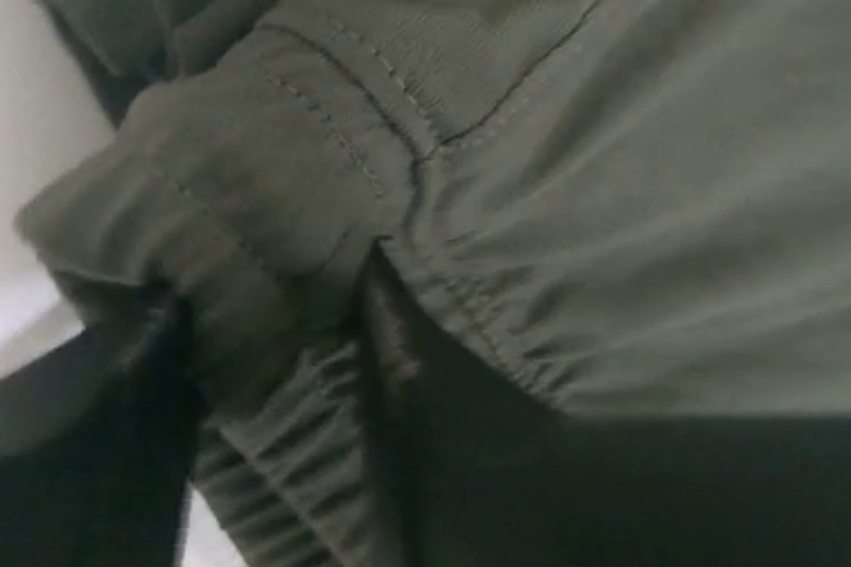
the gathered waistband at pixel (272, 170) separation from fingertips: 2.9 cm.
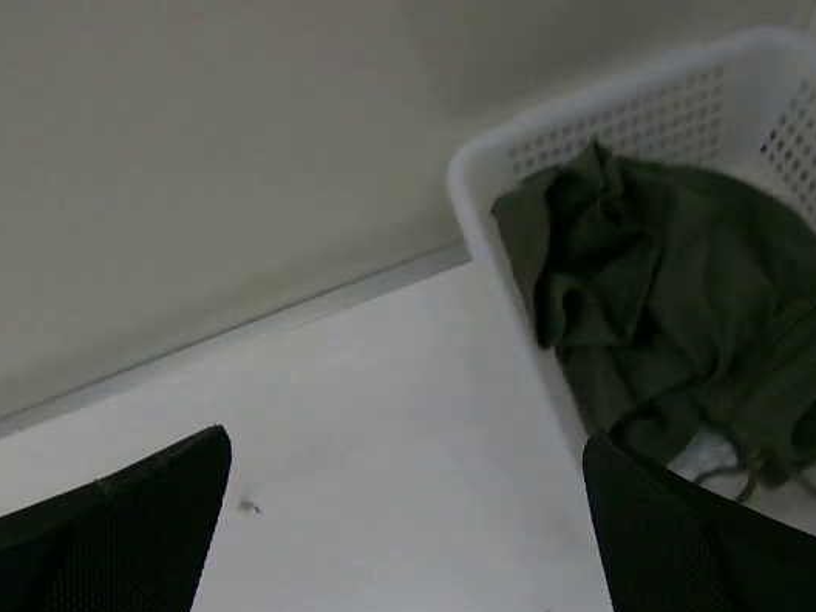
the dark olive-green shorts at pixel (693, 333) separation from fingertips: 27.1 cm.
